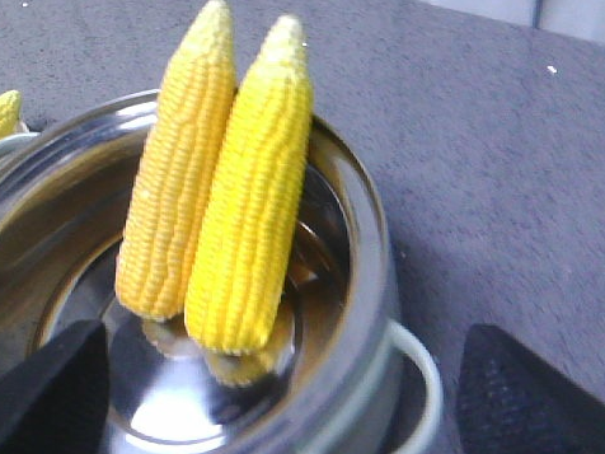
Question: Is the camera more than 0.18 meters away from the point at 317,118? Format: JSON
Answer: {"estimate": true}

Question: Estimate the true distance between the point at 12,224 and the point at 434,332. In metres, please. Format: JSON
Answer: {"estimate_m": 0.265}

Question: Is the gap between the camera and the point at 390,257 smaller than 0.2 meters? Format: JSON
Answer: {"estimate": false}

